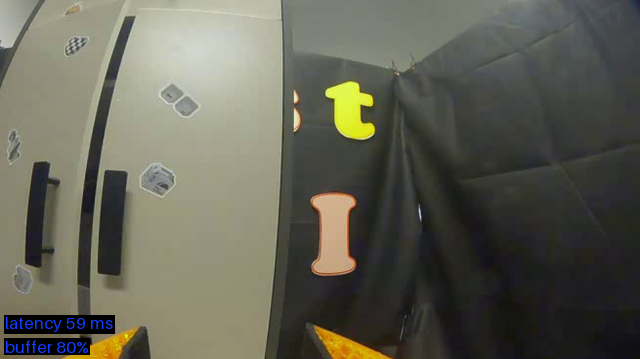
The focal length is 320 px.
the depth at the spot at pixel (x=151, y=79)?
0.379 m

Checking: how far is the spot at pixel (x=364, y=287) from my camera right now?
1.074 m

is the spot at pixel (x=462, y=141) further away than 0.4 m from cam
Yes

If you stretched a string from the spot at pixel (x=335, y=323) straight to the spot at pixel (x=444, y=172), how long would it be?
0.697 m

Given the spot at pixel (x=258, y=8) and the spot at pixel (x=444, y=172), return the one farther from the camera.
The spot at pixel (x=444, y=172)

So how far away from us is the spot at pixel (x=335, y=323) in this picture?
1.027 m

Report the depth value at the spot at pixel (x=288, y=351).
0.965 m

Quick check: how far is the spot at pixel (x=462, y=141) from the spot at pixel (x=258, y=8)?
0.703 m

